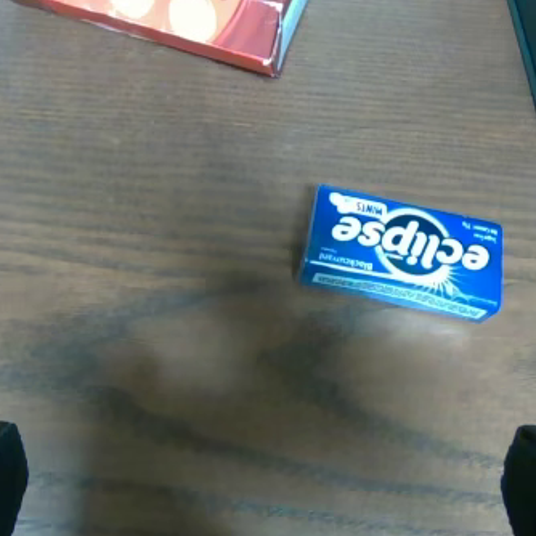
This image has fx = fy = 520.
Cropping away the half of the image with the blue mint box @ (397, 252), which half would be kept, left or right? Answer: Left
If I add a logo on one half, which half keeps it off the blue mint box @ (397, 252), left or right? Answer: Left
